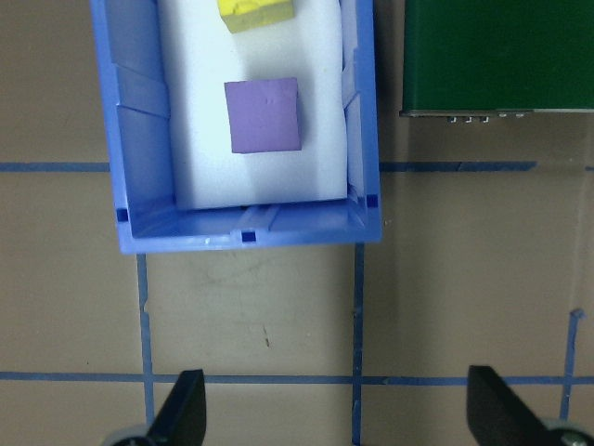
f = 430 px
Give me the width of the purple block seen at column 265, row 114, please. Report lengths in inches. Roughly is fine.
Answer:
roughly 2 in
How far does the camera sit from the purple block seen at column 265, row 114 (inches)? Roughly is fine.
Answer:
roughly 13 in
